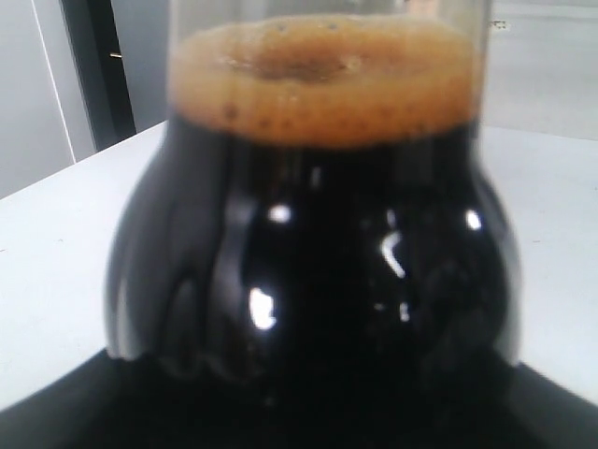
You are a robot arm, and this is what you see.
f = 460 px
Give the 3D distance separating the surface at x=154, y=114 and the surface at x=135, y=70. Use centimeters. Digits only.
10
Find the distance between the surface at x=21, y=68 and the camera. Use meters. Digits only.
0.79
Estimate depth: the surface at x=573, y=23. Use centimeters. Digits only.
114
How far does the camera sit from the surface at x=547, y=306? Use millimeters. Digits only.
296
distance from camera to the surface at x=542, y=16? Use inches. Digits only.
49
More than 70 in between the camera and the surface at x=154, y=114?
Nope.
